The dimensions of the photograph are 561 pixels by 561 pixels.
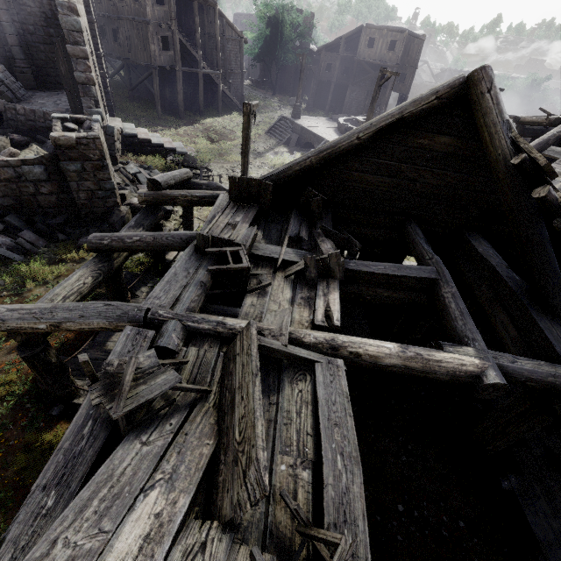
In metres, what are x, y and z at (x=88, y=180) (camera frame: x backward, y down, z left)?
(-9.52, -3.41, 6.53)

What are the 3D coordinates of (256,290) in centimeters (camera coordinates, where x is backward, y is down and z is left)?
(-472, 17, 41)

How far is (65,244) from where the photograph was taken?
9445 millimetres

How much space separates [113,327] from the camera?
3.87 metres

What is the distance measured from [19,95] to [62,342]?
20126 mm

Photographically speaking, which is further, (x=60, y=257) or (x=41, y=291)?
(x=60, y=257)

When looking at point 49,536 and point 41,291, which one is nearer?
point 49,536

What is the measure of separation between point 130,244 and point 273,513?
5248 millimetres

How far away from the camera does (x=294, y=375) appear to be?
11.5 ft

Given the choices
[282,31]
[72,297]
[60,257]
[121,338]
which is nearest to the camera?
[121,338]

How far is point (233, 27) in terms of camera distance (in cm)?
2927

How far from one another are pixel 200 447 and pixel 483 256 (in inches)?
271

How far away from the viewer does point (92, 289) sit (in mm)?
5578

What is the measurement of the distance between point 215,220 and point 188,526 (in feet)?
15.9

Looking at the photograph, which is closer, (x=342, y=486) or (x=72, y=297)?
(x=342, y=486)

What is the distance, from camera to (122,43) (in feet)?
82.3

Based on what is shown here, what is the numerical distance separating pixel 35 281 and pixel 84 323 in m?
6.04

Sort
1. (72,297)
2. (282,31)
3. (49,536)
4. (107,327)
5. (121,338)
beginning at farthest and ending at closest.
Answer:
1. (282,31)
2. (72,297)
3. (107,327)
4. (121,338)
5. (49,536)

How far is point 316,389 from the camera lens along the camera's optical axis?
3.35m

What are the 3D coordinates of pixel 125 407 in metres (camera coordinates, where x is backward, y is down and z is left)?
(-2.46, 1.11, 1.35)

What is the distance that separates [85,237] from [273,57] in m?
43.9

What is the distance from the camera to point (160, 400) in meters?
2.98

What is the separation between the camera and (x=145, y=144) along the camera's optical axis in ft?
58.1
